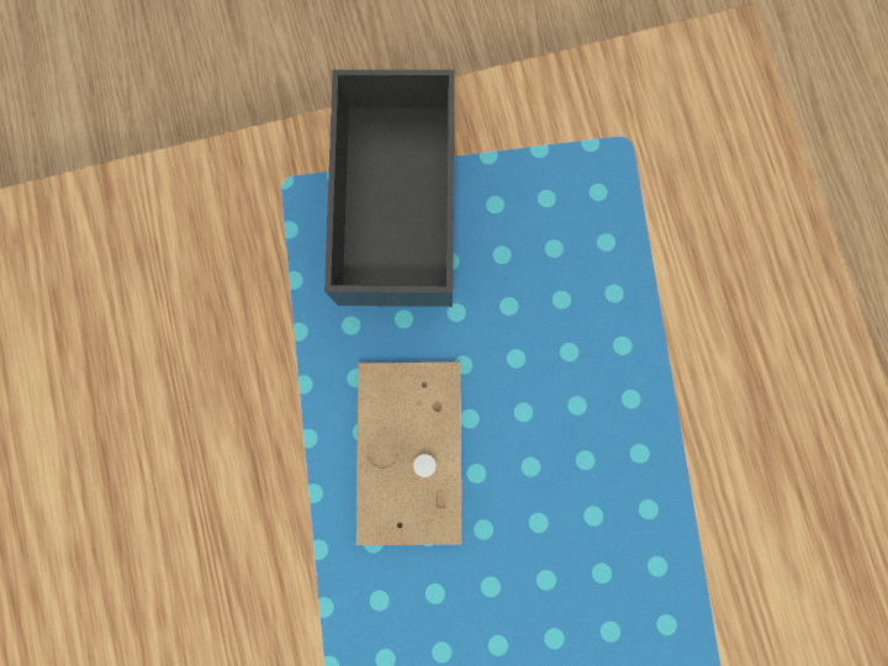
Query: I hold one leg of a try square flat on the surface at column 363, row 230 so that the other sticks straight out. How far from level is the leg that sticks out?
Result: 90 degrees
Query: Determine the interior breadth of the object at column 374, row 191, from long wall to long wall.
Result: 10 centimeters
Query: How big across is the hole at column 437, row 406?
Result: 1 centimeter
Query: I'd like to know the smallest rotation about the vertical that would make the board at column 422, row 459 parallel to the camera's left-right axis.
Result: 90 degrees
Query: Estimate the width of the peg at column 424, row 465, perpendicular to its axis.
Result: 2 centimeters
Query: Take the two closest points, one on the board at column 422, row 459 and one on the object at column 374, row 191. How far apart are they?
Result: 5 centimeters
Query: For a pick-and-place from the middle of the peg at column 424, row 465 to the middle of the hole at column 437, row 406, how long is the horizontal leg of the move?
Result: 5 centimeters
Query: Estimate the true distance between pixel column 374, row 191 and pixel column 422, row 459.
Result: 25 centimeters
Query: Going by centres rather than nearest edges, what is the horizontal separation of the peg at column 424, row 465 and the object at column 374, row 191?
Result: 24 centimeters
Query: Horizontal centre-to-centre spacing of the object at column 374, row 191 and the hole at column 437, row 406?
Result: 19 centimeters
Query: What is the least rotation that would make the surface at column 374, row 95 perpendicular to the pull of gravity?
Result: 90 degrees
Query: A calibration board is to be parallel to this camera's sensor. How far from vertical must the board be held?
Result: 82 degrees
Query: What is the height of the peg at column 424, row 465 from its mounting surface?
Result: 1 centimeter
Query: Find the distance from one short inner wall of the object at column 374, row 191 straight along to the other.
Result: 19 centimeters
